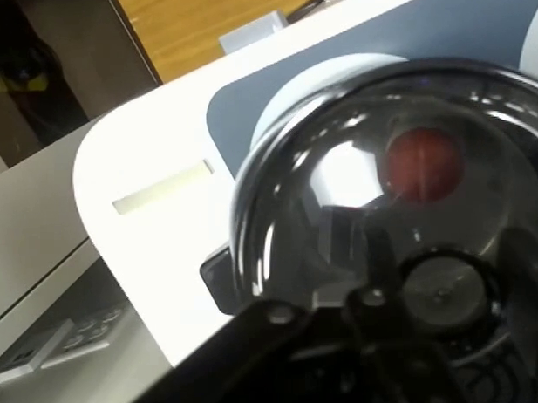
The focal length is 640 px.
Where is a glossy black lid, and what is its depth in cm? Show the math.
Location: (439, 154)
Edge pixels: (411, 61), (456, 327)
Size in the image = √((456 - 411)² + (327 - 61)²) = 270 px
Physical size ≈ 7.4 cm
Depth = focal length · physical size / size in the image = 640 · 7.4 / 270 = 17.5 cm
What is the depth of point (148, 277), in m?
0.350
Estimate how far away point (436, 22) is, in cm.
26.7
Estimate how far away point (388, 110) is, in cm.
18.1
